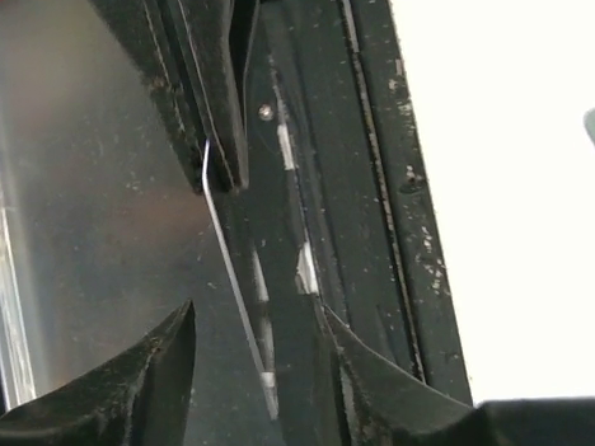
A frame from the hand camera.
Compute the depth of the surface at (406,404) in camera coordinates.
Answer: 7.4 centimetres.
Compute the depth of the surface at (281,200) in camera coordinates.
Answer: 39.4 centimetres.
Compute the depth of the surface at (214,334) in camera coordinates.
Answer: 43.9 centimetres.
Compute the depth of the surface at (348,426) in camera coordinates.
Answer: 6.8 centimetres.
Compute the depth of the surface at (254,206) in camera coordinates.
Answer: 40.8 centimetres.
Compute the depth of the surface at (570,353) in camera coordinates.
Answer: 29.2 centimetres.
